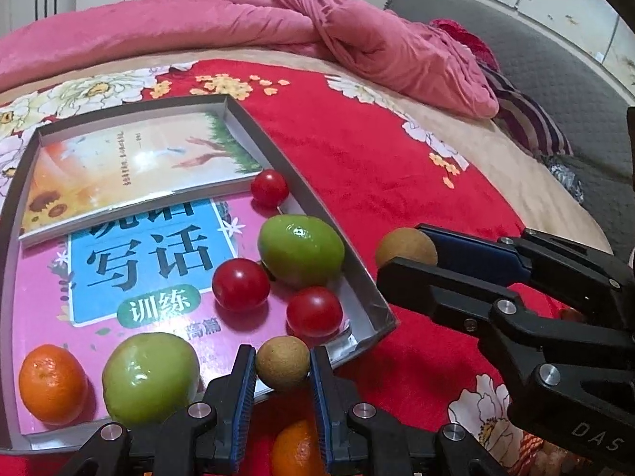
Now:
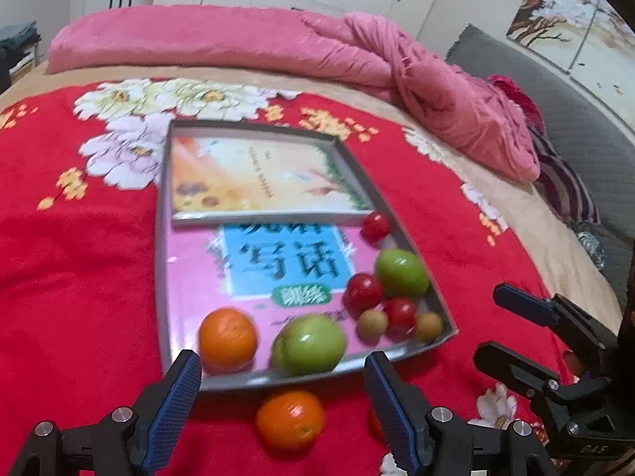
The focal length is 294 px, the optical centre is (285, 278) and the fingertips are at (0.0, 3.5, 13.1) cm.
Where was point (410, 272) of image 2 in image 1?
[308, 244]
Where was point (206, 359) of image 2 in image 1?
[30, 414]
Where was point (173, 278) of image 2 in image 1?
[19, 312]
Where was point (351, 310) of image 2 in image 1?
[224, 315]
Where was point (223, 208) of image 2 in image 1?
[70, 214]
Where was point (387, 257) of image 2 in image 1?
[274, 228]
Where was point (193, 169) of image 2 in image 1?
[52, 176]
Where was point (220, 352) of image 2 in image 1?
[38, 403]
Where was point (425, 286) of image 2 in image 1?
[337, 260]
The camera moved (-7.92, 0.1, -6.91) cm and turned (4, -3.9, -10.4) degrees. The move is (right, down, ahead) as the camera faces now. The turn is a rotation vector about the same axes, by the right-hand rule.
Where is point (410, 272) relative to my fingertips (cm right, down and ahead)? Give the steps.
Same point in image 1: (308, 244)
Lens distortion: too large to triangulate
Estimated depth ≈ 23.2 cm
Right of the camera ≈ 10.5 cm
Down from the camera ≈ -0.6 cm
From the fingertips = (right, down, depth) - fingertips = (10.5, -0.6, 23.2) - (0.0, 3.5, 13.1) = (10.5, -4.1, 10.1) cm
If I closed now, would that point be between the fingertips? no
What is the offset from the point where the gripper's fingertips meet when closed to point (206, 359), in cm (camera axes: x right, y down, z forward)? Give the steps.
Same point in image 1: (30, 414)
Lens distortion: too large to triangulate
Estimated depth ≈ 16.4 cm
Right of the camera ≈ -4.7 cm
Down from the camera ≈ 4.8 cm
From the fingertips = (right, down, depth) - fingertips = (-4.7, 4.8, 16.4) - (0.0, 3.5, 13.1) = (-4.7, 1.3, 3.3) cm
If I closed now, would that point be between the fingertips? no
